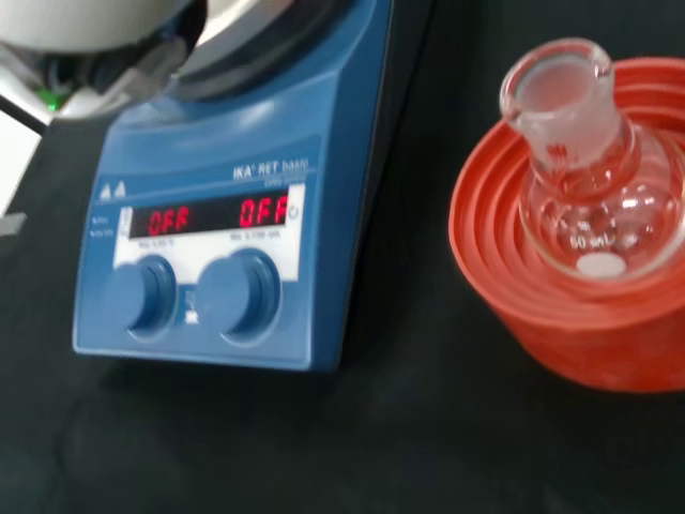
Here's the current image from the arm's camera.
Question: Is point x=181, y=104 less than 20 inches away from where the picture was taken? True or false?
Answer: true

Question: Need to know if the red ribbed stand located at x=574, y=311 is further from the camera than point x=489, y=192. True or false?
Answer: false

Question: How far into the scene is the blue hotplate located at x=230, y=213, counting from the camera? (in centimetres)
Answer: 28.6 centimetres from the camera.

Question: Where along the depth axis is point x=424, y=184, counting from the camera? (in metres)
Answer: Its depth is about 0.295 metres.

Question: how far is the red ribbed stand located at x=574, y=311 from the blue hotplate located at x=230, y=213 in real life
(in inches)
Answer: Roughly 6.2 inches in a straight line.

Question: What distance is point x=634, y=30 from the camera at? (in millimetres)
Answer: Roughly 274 millimetres from the viewpoint.

